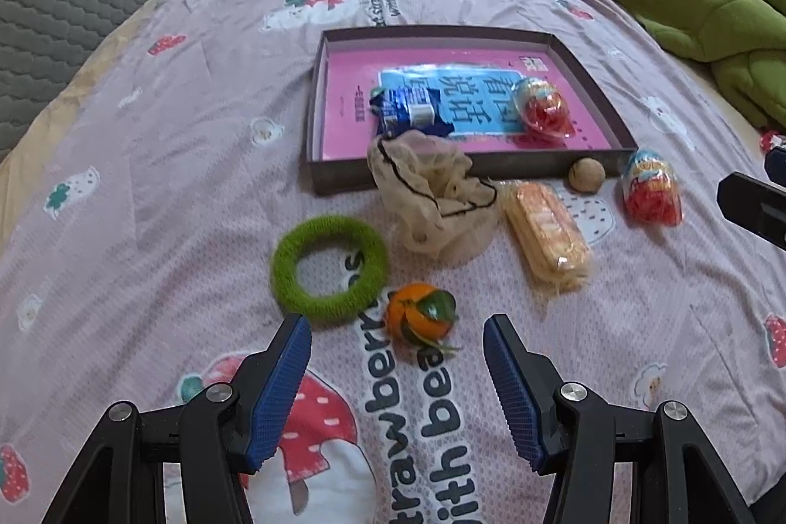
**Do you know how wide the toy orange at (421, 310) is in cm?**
Around 4.1cm

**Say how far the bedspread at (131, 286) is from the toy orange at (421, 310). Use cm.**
Around 21.5cm

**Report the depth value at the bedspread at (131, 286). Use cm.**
Around 21.6cm

